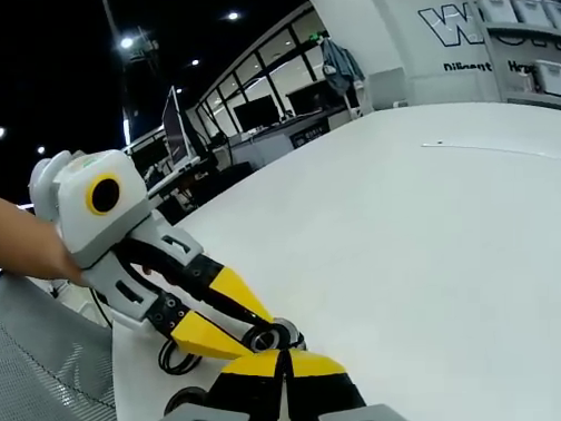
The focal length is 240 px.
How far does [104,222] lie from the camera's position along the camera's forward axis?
12.8 centimetres

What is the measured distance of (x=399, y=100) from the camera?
71.64 inches

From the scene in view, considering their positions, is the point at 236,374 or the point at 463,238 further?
the point at 463,238

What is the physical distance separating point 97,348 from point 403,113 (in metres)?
1.05

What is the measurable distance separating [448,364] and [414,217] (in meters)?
0.15

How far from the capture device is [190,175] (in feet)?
2.21

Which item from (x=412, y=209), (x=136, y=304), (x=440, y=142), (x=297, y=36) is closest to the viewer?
(x=136, y=304)

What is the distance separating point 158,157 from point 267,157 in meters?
1.84

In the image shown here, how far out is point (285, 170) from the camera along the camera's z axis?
1.866 ft

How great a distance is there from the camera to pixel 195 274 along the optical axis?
0.15 m

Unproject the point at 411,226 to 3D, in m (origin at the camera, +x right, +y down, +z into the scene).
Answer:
(0.122, 0.012, 0.197)

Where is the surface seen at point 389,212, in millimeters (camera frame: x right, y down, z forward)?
(116, -1, 235)

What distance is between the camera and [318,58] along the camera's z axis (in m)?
2.91

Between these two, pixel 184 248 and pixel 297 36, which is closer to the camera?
pixel 184 248

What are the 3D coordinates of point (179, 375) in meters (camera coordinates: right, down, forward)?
(-0.082, 0.130, 0.142)

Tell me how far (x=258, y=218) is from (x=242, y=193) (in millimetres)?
202

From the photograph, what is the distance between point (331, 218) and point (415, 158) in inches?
7.76

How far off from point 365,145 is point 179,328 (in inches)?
20.59

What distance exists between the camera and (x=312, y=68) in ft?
10.07

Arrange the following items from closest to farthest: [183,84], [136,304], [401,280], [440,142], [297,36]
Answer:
[136,304] < [401,280] < [440,142] < [297,36] < [183,84]

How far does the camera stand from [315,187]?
38.7 cm

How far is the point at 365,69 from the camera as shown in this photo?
1.91m

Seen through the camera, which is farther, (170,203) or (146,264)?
(170,203)
